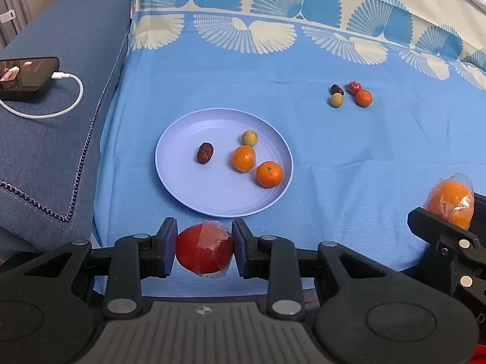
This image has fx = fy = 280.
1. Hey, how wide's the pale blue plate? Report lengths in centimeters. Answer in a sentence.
The span of the pale blue plate from edge to edge is 20.1 cm.
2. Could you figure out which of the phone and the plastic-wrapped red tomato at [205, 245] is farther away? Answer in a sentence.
Measured from the camera, the farther of the phone and the plastic-wrapped red tomato at [205, 245] is the phone.
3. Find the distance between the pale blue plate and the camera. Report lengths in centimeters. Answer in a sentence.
In this image, the depth of the pale blue plate is roughly 39.2 cm.
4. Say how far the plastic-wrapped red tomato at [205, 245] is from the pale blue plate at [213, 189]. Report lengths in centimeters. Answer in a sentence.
The segment joining the plastic-wrapped red tomato at [205, 245] and the pale blue plate at [213, 189] has a length of 26.3 cm.
